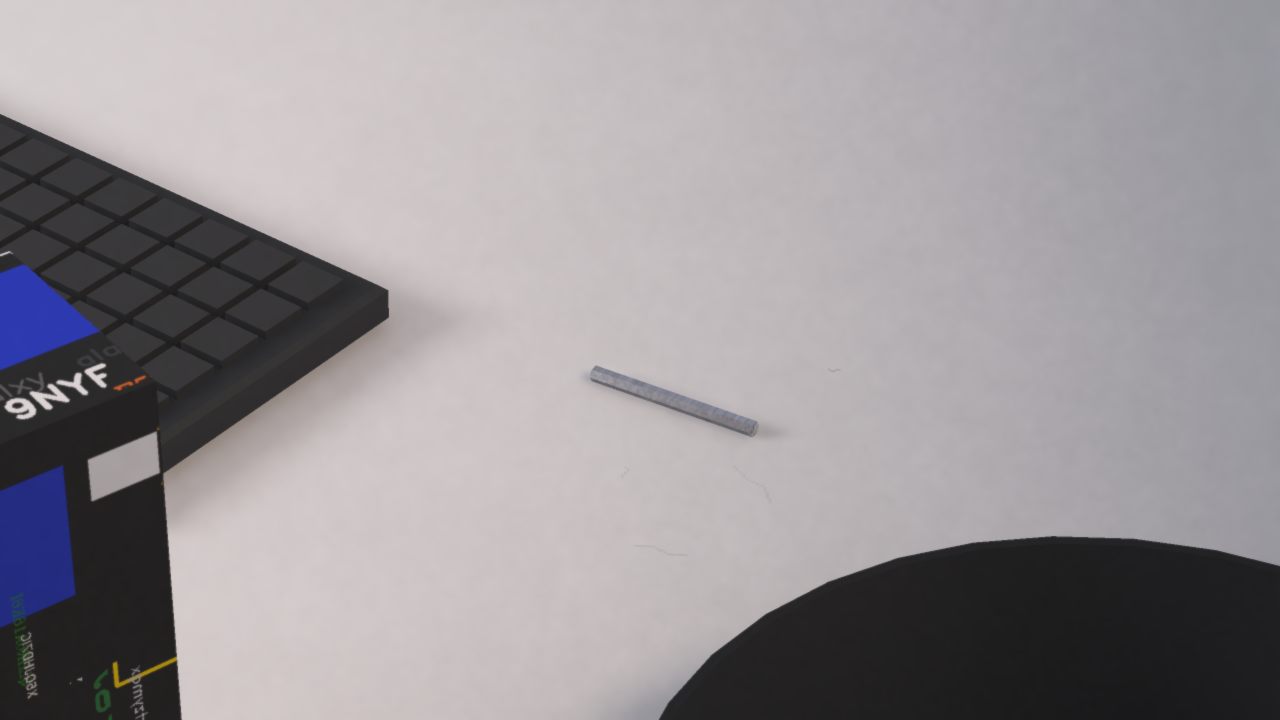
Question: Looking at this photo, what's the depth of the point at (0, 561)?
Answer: That's 650mm.

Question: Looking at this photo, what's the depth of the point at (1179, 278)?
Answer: That's 995mm.

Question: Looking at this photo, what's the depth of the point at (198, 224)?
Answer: That's 978mm.

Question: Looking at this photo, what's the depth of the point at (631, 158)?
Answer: That's 1045mm.

